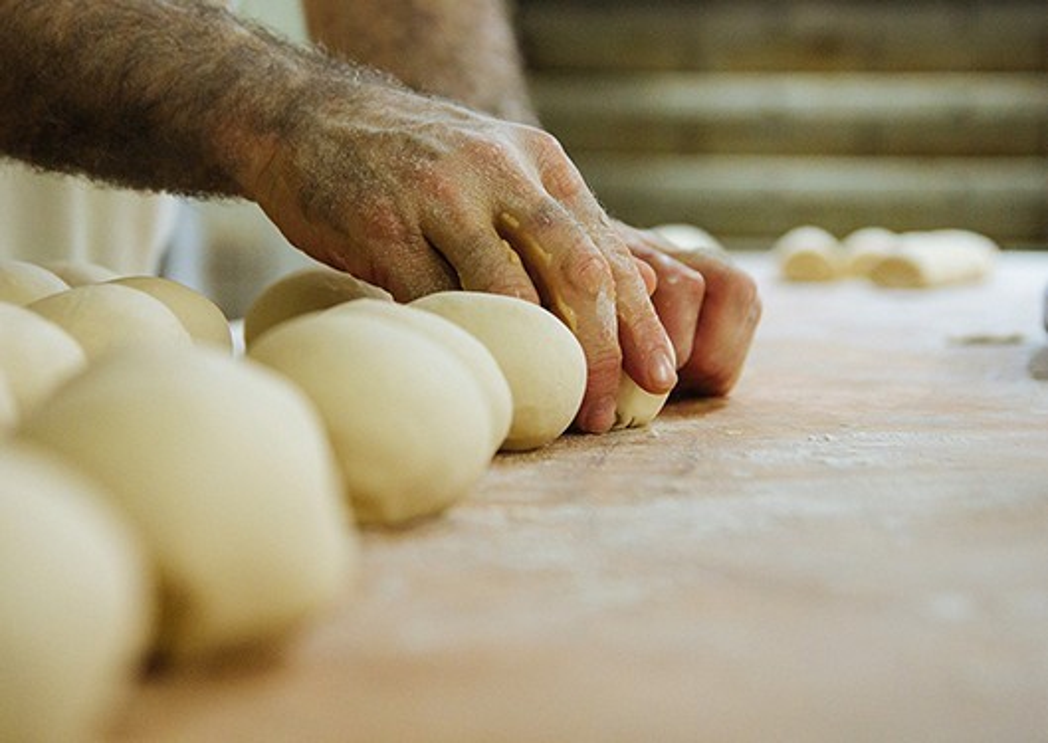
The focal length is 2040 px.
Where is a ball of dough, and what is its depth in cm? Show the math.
Position in the image: (210, 488)
Endpoints: (107, 357), (310, 615)
Size in pixels = √((310 − 107)² + (615 − 357)²) = 328 px
True size ≈ 8.5 cm
Distance from the camera = focal length × true size / size in pixels = 2040 × 8.5 / 328 = 52.9 cm
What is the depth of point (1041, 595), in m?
0.59
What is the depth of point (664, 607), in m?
0.57
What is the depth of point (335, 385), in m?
0.62
